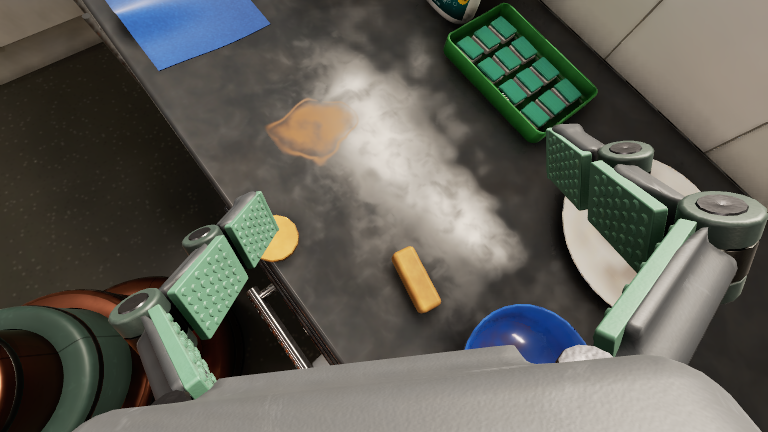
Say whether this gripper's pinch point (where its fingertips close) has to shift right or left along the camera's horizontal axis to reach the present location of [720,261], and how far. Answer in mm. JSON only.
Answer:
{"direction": "right", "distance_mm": 69}

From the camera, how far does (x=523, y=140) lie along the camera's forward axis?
48.6 centimetres

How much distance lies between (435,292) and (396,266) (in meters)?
0.052

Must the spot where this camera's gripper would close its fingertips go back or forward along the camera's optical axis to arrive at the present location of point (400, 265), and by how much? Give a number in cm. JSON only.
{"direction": "forward", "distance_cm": 21.9}

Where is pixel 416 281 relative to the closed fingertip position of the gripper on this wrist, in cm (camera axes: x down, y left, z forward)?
(8.9, -2.9, 21.4)

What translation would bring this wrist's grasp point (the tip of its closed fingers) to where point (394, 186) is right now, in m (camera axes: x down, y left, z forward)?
(-0.022, -0.006, 0.273)

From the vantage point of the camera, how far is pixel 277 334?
57.1 centimetres

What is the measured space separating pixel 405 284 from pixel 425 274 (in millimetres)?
26

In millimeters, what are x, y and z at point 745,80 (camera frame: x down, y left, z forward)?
(-170, -453, 430)

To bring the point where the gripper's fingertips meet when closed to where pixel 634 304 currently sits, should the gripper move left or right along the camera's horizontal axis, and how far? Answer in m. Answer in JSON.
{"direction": "right", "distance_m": 0.041}

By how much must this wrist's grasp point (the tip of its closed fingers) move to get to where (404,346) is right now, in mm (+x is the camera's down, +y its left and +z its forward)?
(162, -16, 214)

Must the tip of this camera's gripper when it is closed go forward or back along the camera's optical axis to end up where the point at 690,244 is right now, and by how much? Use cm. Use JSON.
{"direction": "back", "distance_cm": 9.4}

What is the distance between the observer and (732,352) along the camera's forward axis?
1.391 ft

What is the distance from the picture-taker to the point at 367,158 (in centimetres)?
45.0

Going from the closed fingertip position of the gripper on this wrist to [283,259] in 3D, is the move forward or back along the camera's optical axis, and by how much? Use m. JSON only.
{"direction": "forward", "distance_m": 0.224}

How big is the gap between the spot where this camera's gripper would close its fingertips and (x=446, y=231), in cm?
27.4

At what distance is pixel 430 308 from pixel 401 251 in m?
0.071

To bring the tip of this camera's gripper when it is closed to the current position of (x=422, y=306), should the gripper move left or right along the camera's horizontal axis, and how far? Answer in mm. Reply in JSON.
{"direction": "right", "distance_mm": 35}

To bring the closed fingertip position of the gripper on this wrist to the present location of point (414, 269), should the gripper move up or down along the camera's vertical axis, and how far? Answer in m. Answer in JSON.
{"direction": "down", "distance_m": 0.077}

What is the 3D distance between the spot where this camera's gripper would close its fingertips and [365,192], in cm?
26.8
